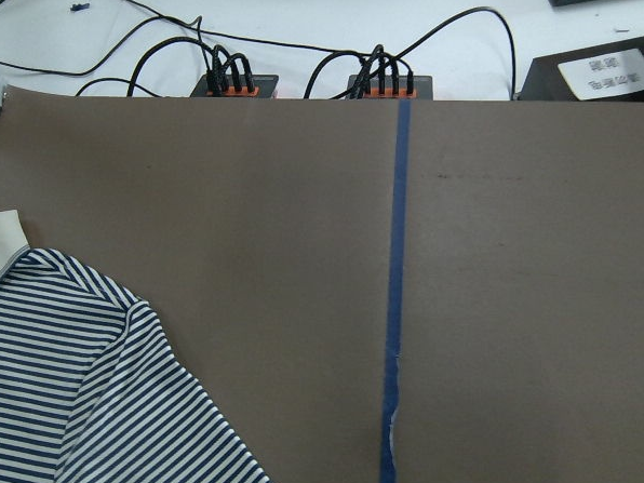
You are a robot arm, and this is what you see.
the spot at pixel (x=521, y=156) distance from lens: 0.40 m
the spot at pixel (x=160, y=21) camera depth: 0.66 m
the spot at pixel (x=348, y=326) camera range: 0.35 m
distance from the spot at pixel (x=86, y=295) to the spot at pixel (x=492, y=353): 0.30 m
